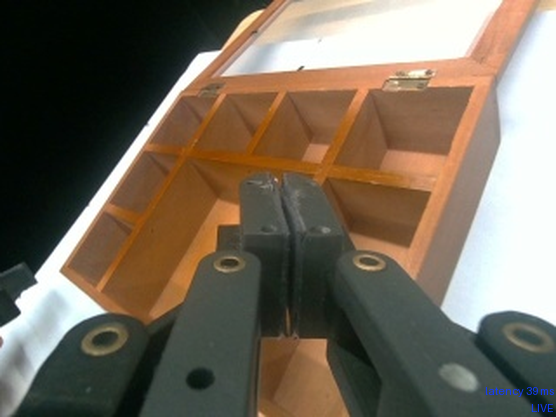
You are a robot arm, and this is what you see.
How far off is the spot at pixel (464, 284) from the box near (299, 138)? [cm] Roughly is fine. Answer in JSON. {"value_cm": 15}
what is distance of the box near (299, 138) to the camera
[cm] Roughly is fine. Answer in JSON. {"value_cm": 29}
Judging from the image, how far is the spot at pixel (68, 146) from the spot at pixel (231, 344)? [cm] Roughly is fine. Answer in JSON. {"value_cm": 105}
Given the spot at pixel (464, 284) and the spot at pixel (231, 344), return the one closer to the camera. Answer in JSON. {"value": "spot at pixel (231, 344)"}
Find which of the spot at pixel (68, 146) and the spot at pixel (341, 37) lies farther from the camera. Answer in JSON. {"value": "spot at pixel (68, 146)"}
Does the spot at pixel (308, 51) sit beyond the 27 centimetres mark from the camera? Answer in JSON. {"value": true}
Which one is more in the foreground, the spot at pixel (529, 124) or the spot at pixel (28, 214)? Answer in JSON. {"value": "spot at pixel (529, 124)"}
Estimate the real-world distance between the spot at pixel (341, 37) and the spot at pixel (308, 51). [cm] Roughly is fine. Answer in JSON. {"value_cm": 3}
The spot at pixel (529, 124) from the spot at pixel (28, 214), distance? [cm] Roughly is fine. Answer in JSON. {"value_cm": 104}
